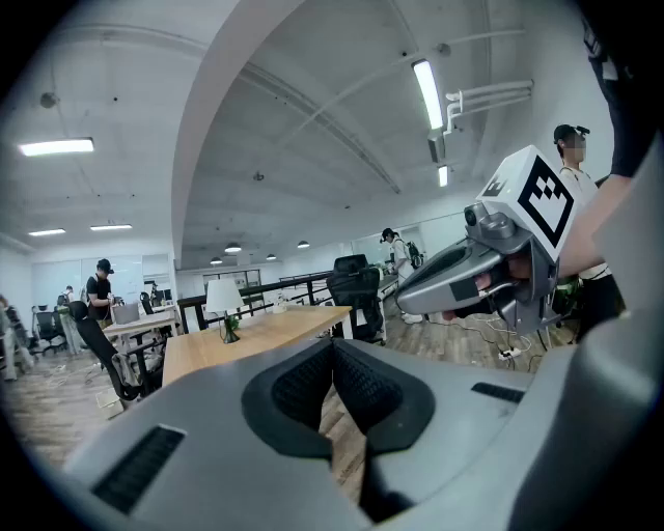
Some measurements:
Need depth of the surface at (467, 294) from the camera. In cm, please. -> Roughly 11.1 centimetres from the viewpoint.
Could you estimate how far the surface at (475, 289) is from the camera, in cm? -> Roughly 10.6 centimetres from the viewpoint.
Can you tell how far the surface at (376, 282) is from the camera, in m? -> Estimated at 1.584 metres.
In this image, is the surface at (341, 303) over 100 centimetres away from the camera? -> Yes
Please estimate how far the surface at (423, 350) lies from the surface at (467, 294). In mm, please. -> Roughly 2088 millimetres.
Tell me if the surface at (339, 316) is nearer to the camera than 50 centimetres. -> No
